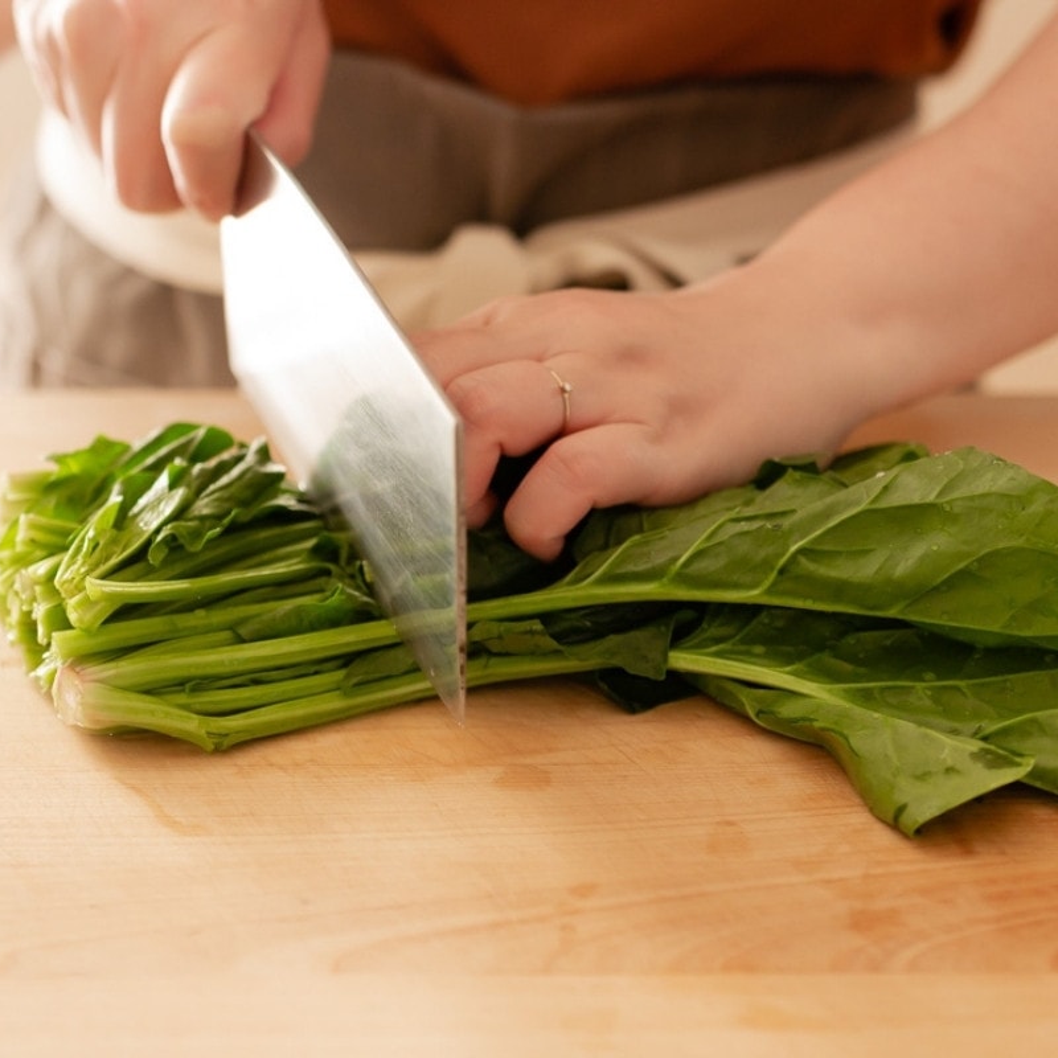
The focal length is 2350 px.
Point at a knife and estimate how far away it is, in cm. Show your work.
Position in the image: (349, 410)
Opposite edges: (249, 138), (463, 718)
Size in pixels = sqrt((463 - 249)**2 + (718 - 138)**2) = 618 px
Physical size ~ 14.1 cm
Distance = focal length * physical size / size in pixels = 2350 * 14.1 / 618 = 53.6 cm
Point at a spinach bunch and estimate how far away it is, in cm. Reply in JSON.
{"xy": [663, 614], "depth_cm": 54.6}
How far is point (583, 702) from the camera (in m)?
0.549
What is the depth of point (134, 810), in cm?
50.8
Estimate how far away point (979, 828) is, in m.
0.502
